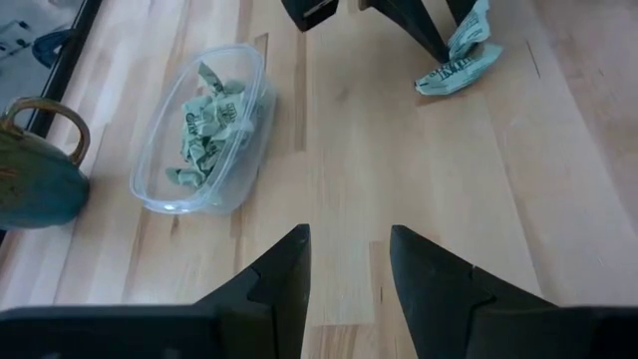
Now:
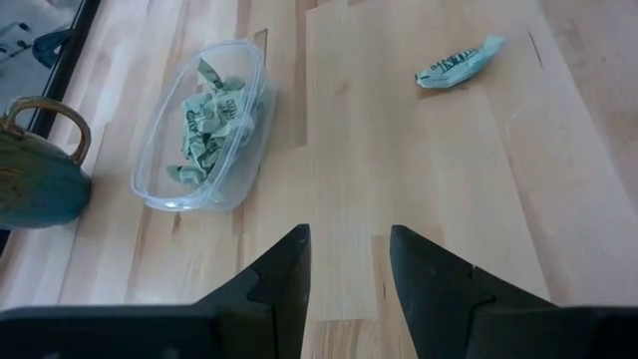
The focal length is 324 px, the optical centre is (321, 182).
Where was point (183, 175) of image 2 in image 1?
[182, 177]
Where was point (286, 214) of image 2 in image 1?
[284, 218]
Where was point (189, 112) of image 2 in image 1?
[189, 114]
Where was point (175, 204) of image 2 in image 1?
[174, 207]
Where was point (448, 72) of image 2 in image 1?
[446, 79]
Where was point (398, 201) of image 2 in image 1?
[396, 207]
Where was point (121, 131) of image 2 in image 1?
[120, 132]
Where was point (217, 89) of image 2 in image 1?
[218, 92]
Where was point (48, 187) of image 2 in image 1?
[46, 188]
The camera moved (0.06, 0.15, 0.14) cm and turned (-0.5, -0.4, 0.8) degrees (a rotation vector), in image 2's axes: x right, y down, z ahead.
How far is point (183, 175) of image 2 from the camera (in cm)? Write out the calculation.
In image 1: (182, 177)
Lens distortion: small
Without the rotation = (182, 177) rotated by (0.5, 0.4, -0.8) degrees = (185, 176)
Disparity in x = 185 - 183 = 2 px, too small to triangulate
Depth: about 25.7 cm
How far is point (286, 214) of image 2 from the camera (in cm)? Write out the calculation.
In image 1: (284, 218)
Lens distortion: small
Without the rotation = (284, 218) rotated by (0.5, 0.4, -0.8) degrees = (287, 216)
Disparity in y = 216 - 214 = 2 px, too small to triangulate
Depth: about 23.9 cm
